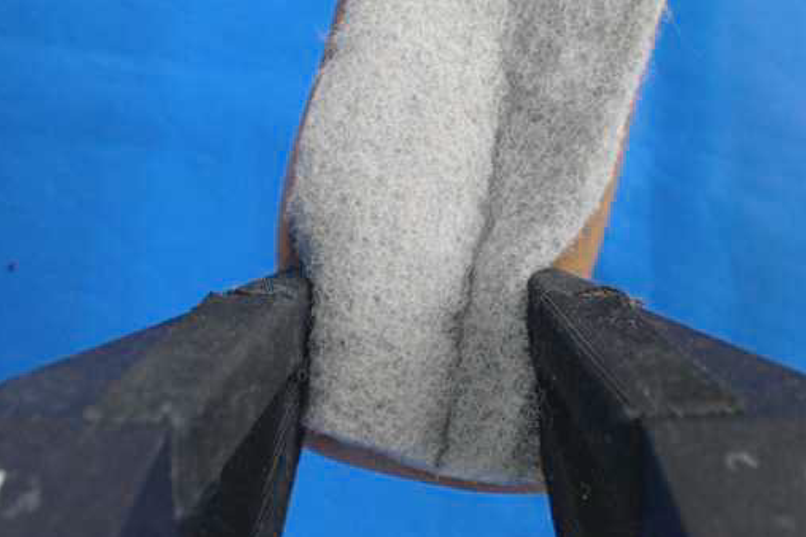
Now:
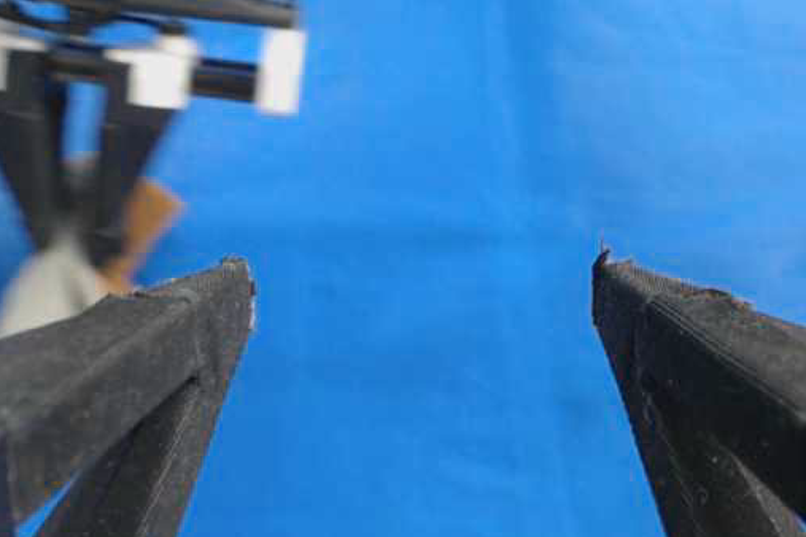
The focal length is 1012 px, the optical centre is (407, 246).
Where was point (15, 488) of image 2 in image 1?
on the gripper
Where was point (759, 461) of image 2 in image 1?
on the gripper
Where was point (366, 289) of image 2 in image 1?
hidden
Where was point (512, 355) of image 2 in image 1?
hidden
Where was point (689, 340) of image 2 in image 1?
on the gripper
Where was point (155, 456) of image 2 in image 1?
on the gripper
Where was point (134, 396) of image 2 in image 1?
on the gripper
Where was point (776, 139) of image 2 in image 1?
out of view
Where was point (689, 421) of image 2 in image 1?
on the gripper
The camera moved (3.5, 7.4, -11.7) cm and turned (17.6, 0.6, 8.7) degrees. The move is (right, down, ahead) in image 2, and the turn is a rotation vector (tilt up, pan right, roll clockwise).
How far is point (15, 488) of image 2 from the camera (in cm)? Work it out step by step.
Same point in image 1: it moves with the camera, so can't triangulate
Estimated depth ≈ 9.0 cm
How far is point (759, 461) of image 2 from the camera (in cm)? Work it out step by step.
Same point in image 1: it moves with the camera, so can't triangulate
Estimated depth ≈ 10.2 cm
